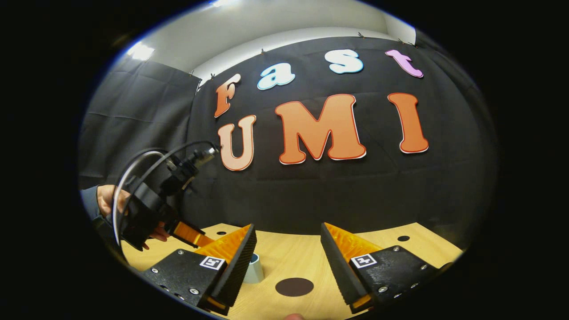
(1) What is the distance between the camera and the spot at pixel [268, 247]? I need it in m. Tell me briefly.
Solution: It's roughly 0.484 metres from the lens.
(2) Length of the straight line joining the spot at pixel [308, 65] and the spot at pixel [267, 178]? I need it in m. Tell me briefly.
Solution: It's about 0.677 metres.
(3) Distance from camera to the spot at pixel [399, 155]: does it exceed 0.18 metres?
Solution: yes
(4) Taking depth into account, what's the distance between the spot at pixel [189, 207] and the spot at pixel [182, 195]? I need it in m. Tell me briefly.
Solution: 0.110 metres or so.
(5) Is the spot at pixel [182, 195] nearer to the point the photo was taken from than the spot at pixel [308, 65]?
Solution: no
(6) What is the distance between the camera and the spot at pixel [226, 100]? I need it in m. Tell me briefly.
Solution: The camera is 0.779 metres from the spot at pixel [226, 100].
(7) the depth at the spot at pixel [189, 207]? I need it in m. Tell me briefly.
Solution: Roughly 0.809 metres.
